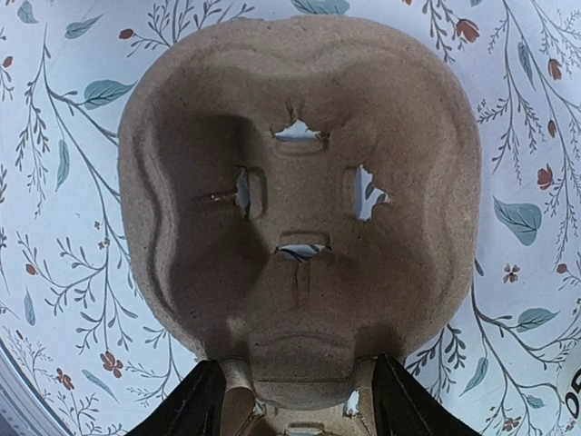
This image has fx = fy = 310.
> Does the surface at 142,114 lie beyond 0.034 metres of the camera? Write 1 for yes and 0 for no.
1
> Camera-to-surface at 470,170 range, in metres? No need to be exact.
Approximately 0.07 metres.
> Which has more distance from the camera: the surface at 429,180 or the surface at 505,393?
The surface at 505,393.
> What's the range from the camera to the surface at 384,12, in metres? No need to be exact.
Approximately 0.11 metres.
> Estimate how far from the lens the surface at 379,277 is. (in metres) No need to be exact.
Approximately 0.10 metres.
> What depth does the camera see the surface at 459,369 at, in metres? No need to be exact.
Approximately 0.13 metres.
